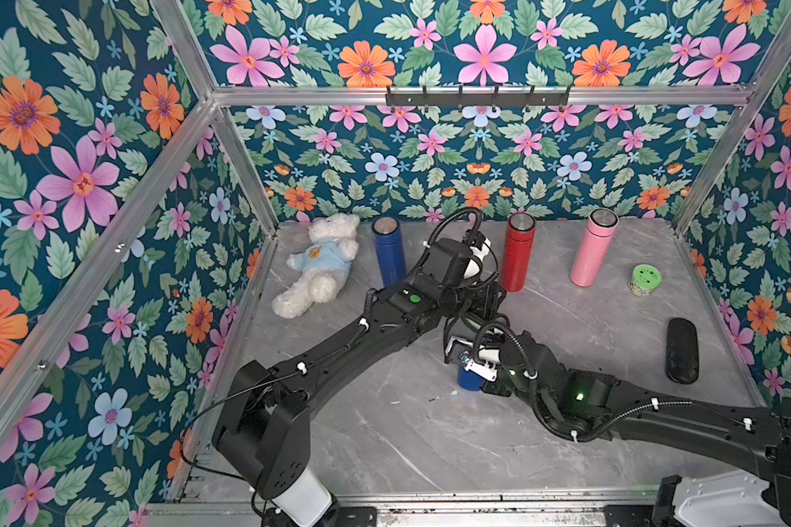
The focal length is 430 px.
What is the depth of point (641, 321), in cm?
102.7
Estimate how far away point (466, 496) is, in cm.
81.1
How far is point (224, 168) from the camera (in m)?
1.049
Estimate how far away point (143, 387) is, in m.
0.782
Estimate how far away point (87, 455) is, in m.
0.667
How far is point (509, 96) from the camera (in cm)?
93.6
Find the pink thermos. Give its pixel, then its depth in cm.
(602, 222), 93.3 cm
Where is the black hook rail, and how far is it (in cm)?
(424, 99), 93.6 cm
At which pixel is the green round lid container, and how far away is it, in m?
(645, 278), 1.045 m
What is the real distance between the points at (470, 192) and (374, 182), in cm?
26.2
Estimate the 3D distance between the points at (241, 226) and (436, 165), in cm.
53.8
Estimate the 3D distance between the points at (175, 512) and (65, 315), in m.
0.434
